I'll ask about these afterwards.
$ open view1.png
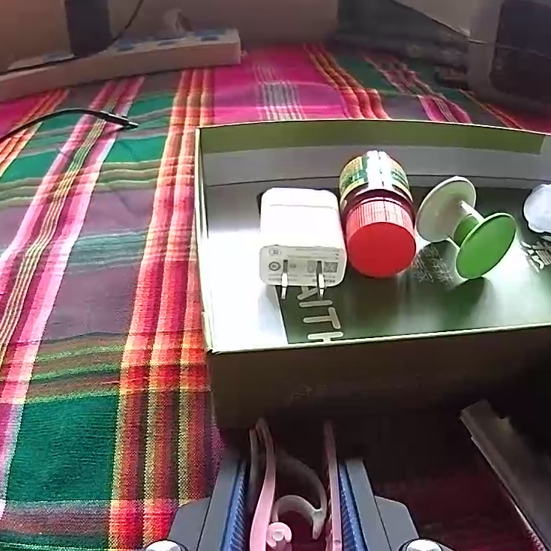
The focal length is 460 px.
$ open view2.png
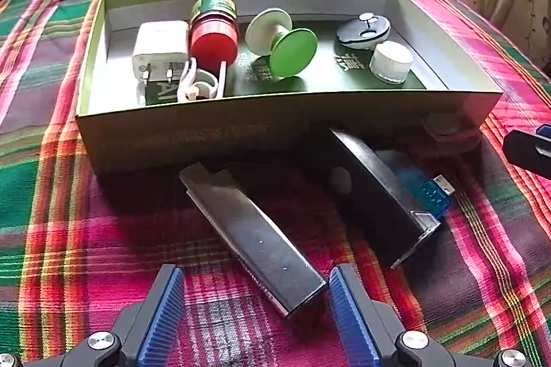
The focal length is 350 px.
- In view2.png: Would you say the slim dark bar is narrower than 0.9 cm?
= No
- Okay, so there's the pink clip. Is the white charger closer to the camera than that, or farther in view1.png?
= farther
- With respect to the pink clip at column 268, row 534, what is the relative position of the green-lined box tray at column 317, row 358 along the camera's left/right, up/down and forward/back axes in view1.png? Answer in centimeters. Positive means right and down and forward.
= [1.3, -4.4, 1.0]
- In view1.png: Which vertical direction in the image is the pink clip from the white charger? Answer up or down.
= down
